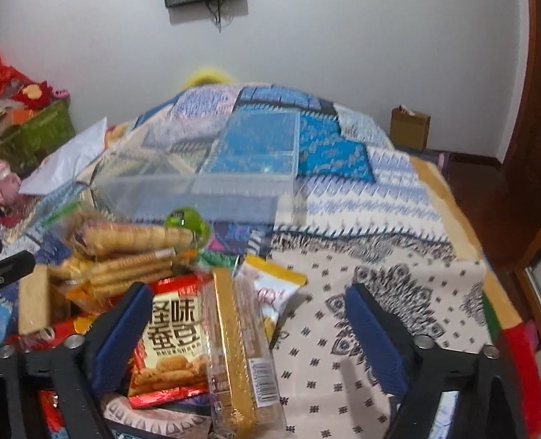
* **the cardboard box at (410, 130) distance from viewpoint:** 114.6 cm
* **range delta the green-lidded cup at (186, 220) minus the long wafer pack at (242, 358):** 12.9 cm
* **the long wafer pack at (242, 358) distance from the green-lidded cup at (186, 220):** 16.9 cm
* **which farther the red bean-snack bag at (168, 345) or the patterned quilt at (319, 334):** the patterned quilt
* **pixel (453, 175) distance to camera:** 145.9 cm
